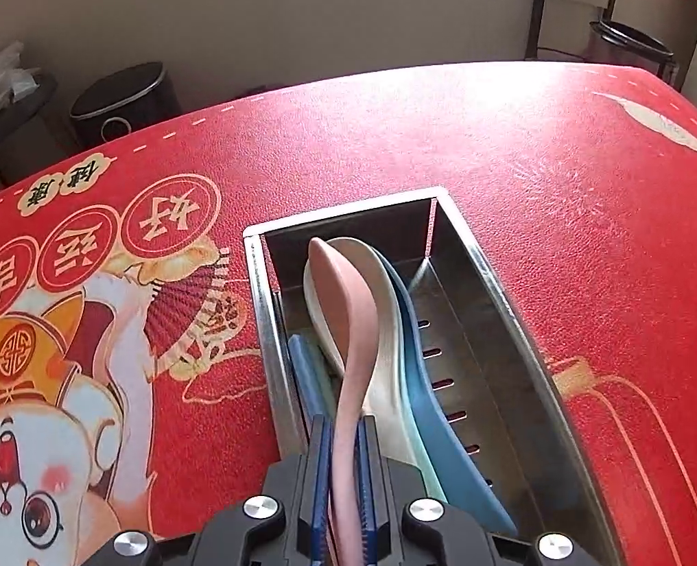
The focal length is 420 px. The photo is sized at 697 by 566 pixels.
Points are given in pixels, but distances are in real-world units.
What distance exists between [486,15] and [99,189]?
1184mm

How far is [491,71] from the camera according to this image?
37.7cm

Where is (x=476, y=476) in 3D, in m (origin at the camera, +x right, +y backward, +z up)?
(0.046, -0.134, -0.068)

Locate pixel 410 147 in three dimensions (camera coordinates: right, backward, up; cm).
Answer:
(4.4, -28.9, 9.7)

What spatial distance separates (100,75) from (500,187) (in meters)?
1.02

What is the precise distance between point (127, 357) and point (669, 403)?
0.28 m

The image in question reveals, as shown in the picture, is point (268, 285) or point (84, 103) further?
point (84, 103)

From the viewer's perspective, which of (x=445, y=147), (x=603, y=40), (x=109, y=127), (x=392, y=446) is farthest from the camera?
(x=603, y=40)

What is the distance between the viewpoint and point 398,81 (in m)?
0.36

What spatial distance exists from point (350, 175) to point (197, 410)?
0.567 feet

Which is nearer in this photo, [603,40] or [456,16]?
[603,40]

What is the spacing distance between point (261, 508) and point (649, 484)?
0.17m

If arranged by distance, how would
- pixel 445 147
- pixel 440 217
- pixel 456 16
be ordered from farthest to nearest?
pixel 456 16
pixel 445 147
pixel 440 217

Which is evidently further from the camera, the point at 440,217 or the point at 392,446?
the point at 440,217

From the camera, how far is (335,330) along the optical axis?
147 millimetres

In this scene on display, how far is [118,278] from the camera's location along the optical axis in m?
0.23

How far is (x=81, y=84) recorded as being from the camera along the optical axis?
2.691 ft

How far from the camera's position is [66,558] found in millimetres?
128

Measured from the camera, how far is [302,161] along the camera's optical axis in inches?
11.14

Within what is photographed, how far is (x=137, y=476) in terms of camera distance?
15.5cm

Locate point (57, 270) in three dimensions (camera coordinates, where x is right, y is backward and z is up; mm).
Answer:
(-196, -237, 12)

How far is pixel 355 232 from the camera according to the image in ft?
0.64

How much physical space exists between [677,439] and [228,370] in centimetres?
22.3
